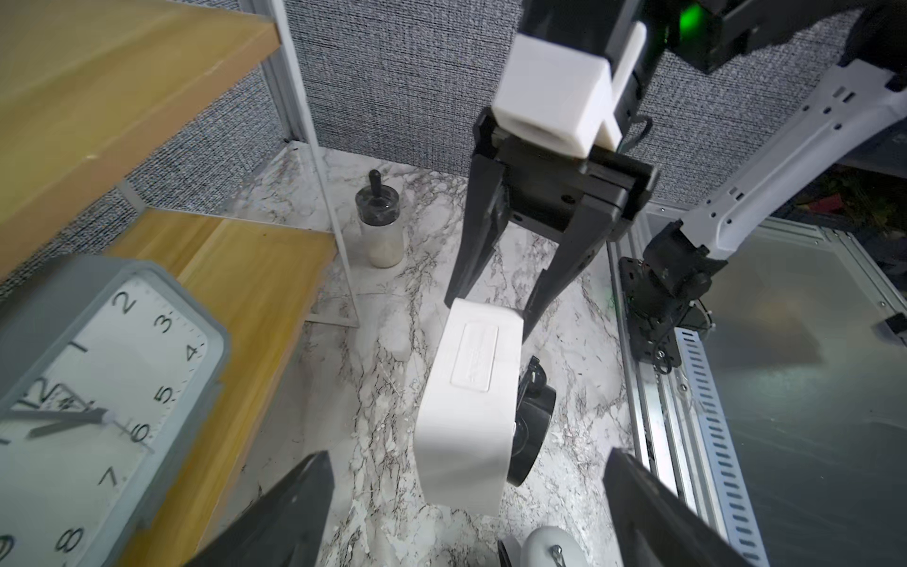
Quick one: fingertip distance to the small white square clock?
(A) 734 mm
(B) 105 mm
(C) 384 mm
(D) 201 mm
(D) 201 mm
